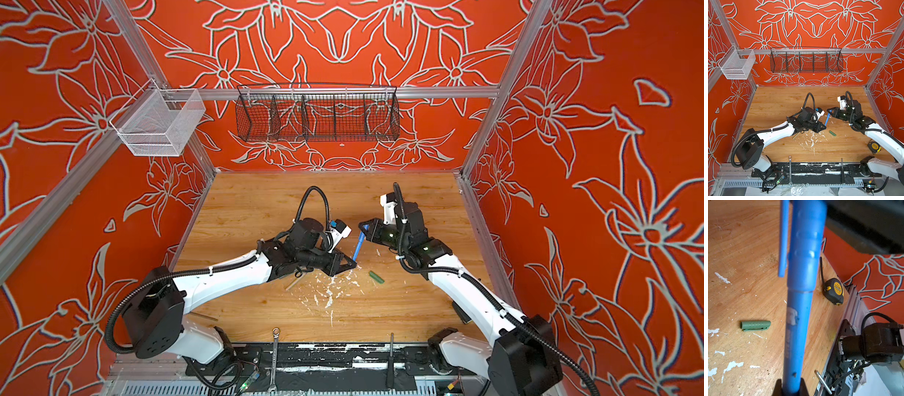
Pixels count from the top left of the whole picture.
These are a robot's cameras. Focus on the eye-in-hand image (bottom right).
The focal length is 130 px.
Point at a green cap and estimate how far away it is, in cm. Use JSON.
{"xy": [756, 325], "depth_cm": 23.7}
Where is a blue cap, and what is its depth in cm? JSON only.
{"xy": [807, 250], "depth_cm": 4.8}
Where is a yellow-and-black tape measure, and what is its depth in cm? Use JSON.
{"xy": [833, 291], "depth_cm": 39.8}
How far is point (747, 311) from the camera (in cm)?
24.7
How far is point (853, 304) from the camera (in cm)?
54.1
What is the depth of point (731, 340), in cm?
21.6
